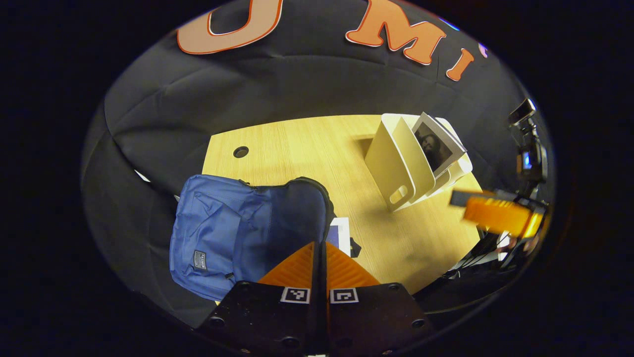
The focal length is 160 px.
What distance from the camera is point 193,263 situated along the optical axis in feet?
0.700

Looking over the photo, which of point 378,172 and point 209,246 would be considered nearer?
point 209,246

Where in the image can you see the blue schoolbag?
(228, 233)

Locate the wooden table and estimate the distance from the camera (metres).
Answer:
(307, 148), 0.525 metres

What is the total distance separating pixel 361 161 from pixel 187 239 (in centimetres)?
55.3

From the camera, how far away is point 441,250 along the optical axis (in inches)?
13.51

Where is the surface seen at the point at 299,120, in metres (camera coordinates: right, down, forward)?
(-0.066, -0.292, 0.604)

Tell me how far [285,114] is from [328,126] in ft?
0.582

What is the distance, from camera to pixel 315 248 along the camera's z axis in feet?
0.413

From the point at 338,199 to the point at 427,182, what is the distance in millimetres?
253

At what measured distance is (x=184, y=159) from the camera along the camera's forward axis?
50.5 centimetres

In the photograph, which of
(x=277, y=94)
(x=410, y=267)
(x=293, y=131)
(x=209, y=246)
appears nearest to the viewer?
(x=209, y=246)

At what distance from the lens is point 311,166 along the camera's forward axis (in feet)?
1.588

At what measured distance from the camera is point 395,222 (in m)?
0.397

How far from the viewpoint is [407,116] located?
387mm

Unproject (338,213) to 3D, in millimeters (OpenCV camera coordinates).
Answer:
(59, 89, 405)

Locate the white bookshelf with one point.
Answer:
(396,171)

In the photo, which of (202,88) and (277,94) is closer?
(202,88)

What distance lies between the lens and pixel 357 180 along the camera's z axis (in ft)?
1.545

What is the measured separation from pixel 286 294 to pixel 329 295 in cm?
2.3
